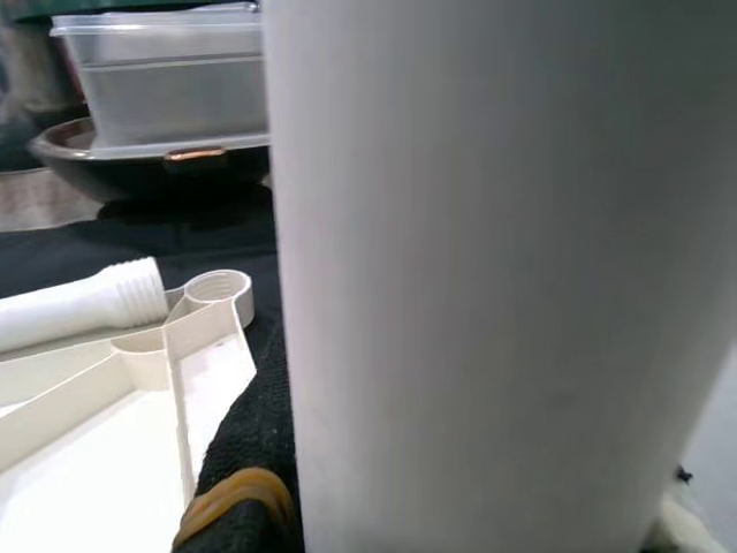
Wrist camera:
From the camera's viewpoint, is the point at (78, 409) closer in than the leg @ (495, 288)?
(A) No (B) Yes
(A)
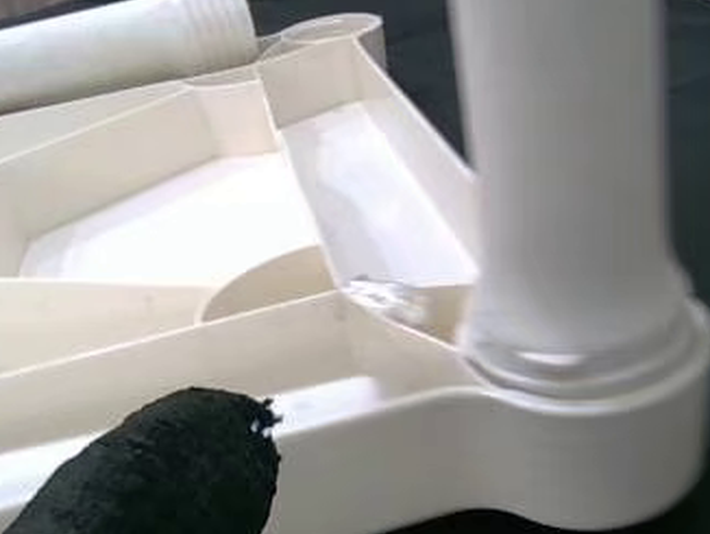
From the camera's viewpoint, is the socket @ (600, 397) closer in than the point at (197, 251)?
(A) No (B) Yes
(B)
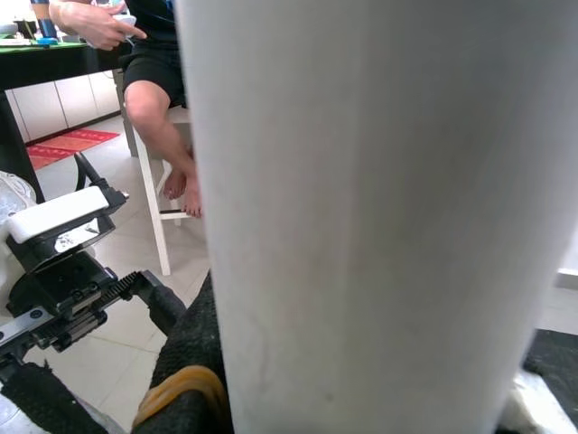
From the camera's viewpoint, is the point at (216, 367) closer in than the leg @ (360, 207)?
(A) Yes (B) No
(B)
